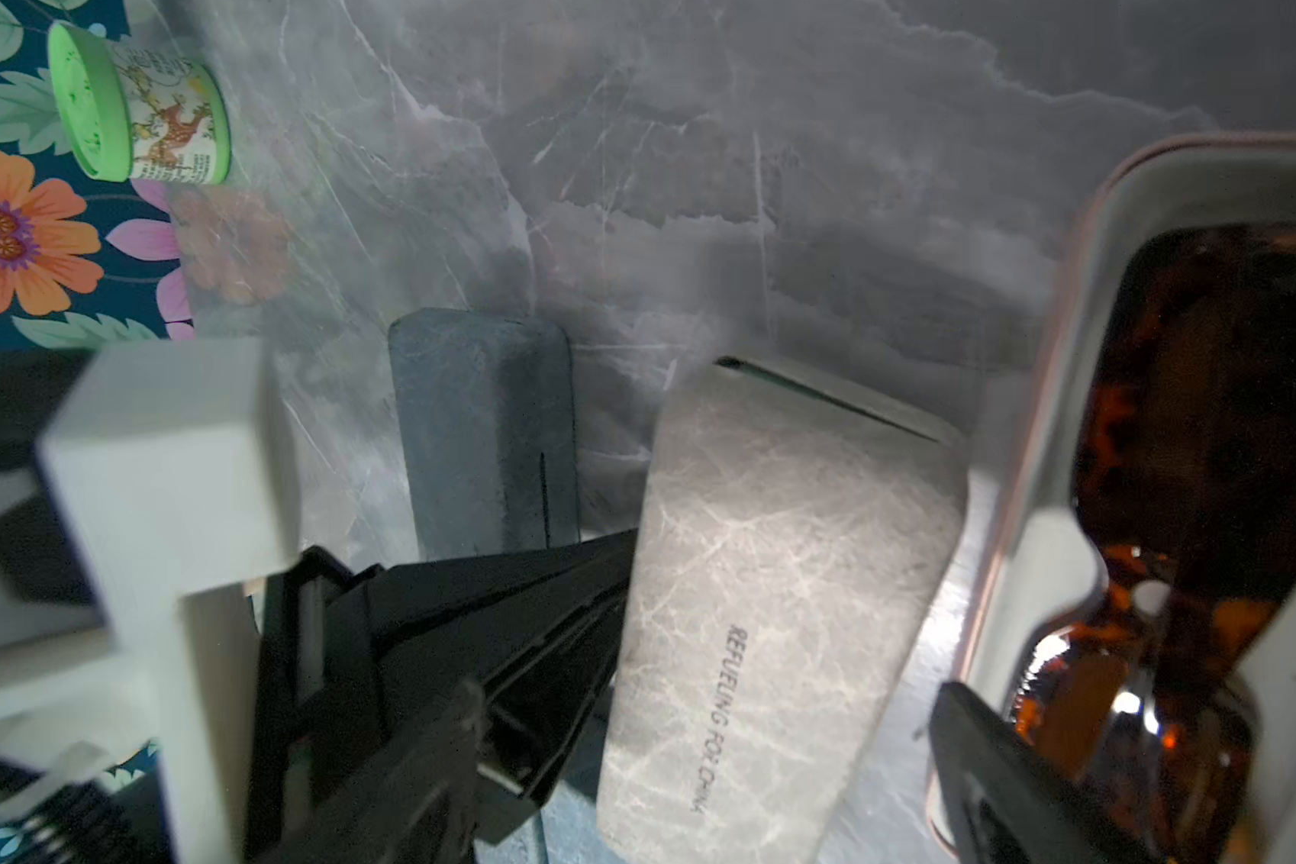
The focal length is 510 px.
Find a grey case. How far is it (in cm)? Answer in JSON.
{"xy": [804, 502], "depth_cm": 9.7}
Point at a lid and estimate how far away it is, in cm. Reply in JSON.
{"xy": [82, 70], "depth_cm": 25.2}
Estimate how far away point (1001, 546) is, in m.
0.127
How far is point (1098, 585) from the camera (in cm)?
11.5
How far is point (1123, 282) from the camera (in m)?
0.103
